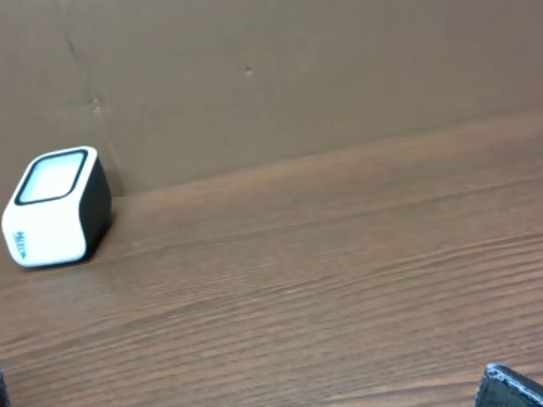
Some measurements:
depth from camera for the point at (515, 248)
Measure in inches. Approximately 15.2in.
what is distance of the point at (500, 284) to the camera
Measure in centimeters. Depth: 35.3cm.
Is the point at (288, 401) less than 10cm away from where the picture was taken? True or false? false
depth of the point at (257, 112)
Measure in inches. 23.7in from the camera.
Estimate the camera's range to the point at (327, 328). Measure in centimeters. Around 34.5cm.
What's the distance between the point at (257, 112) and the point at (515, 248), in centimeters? Best guess: 33.3cm.
